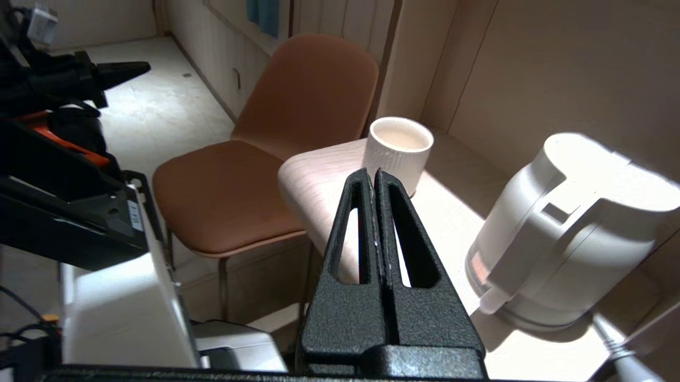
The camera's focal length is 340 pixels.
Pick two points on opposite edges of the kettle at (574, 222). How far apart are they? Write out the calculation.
Physical size ≈ 21.6 cm
Edges: (511, 321), (619, 155)
Size in the image = sqrt((619 - 511)^2 + (321 - 155)^2) = 198 px
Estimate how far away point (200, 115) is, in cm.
230.8
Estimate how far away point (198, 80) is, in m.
2.746
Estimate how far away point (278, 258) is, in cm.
140.7
